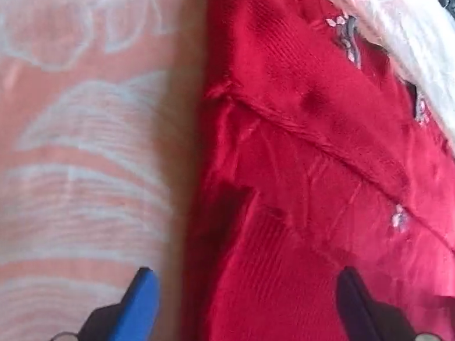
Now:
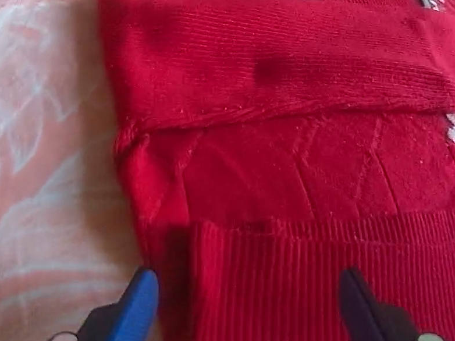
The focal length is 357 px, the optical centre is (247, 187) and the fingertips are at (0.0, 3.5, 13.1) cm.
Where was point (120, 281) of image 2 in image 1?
[166, 203]
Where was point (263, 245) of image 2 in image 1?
[277, 228]
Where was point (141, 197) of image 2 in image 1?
[218, 147]
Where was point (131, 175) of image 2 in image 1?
[215, 124]
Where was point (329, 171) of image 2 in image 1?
[323, 200]
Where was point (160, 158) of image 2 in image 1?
[231, 122]
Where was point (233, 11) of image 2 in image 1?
[311, 41]
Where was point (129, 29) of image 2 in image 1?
[244, 2]
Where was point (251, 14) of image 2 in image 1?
[318, 52]
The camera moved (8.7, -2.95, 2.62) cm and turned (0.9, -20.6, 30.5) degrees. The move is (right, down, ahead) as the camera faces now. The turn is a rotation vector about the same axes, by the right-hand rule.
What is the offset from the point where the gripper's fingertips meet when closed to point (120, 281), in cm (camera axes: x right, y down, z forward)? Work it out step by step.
In image 1: (166, 203)
Lens distortion: significant, but it mostly cancels in the depth
With the camera's turn undone = (166, 203) rotated by (-0.9, 20.6, -30.5) degrees = (311, 213)
Parallax in x = 311 - 120 = 191 px
Pixels from centre = 311 - 247 = 64 px
Depth = (focal length × move right - pixels from centre × move ahead) / parallax = (357 × 8.7 - 64 × 2.62) / 191 = (3105.9 - 167.68) / 191 = 2938.22 / 191 = 15.4 cm
Right of the camera ≈ -5.9 cm
Down from the camera ≈ 4.4 cm
From the fingertips = (right, down, depth) - fingertips = (-5.9, 4.4, 15.4) - (0.0, 3.5, 13.1) = (-5.9, 0.9, 2.3) cm
Between the fingers? no
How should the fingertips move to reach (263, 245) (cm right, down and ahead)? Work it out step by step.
In image 1: (277, 228)
Lens distortion: small
With the camera's turn undone = (277, 228) rotated by (-0.9, 20.6, -30.5) degrees = (431, 179)
Parallax in x = 431 - 263 = 168 px
Pixels from centre = 431 - 247 = 184 px
Depth = (focal length × move right - pixels from centre × move ahead) / parallax = (357 × 8.7 - 184 × 2.62) / 168 = (3105.9 - 482.08) / 168 = 2623.82 / 168 = 15.6 cm
Right of the camera = (x - centre x) × depth / focal length = (263 - 247) × 15.6 / 357 = 0.7 cm
Down from the camera = (y - centre y) × depth / focal length = (245 - 187) × 15.6 / 357 = 2.5 cm
From the fingertips = (right, down, depth) - fingertips = (0.7, 2.5, 15.6) - (0.0, 3.5, 13.1) = (0.7, -1.0, 2.5) cm
Between the fingers? no
